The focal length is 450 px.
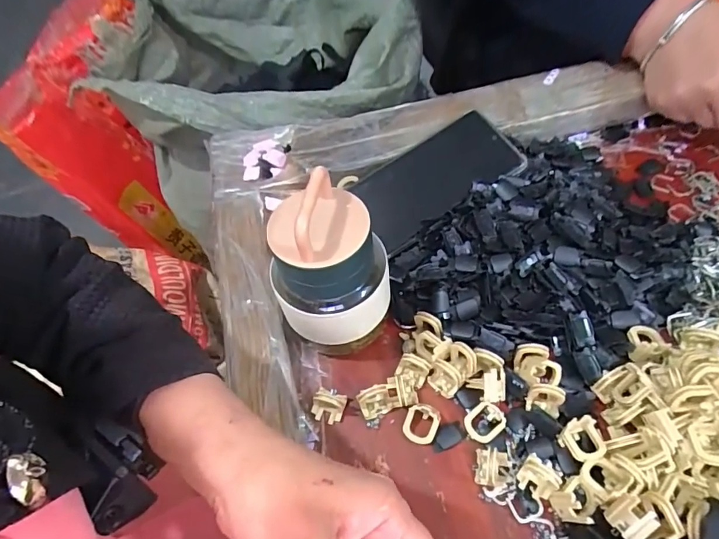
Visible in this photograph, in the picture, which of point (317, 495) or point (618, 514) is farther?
point (618, 514)

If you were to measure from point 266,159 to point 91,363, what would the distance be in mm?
263

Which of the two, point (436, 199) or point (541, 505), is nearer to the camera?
point (541, 505)

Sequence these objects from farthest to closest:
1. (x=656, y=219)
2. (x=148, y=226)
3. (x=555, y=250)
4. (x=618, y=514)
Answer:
1. (x=148, y=226)
2. (x=656, y=219)
3. (x=555, y=250)
4. (x=618, y=514)

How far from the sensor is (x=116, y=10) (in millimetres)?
808

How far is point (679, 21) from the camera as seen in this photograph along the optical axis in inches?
14.63

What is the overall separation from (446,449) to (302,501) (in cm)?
14.1

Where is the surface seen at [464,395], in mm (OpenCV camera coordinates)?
(72, 87, 303)

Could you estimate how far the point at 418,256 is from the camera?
355 millimetres

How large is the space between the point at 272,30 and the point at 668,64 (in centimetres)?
61.2

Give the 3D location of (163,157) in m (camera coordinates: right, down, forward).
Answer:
(-0.285, -0.161, 0.676)

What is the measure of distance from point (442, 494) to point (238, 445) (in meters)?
0.15

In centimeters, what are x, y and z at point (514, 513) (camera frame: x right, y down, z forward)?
(9.4, 14.8, 26.2)

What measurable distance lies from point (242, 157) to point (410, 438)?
11.95 inches

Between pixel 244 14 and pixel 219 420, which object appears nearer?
pixel 219 420

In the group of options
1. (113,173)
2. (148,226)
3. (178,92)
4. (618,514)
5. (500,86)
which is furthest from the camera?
(148,226)

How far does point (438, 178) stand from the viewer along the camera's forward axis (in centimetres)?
40.3

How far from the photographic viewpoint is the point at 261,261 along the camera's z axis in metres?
0.37

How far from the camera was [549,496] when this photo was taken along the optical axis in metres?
0.26

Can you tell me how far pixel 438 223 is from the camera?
35.7cm

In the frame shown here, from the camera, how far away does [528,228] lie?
1.109 feet

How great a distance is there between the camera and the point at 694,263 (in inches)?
13.02

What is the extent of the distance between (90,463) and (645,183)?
45.1cm
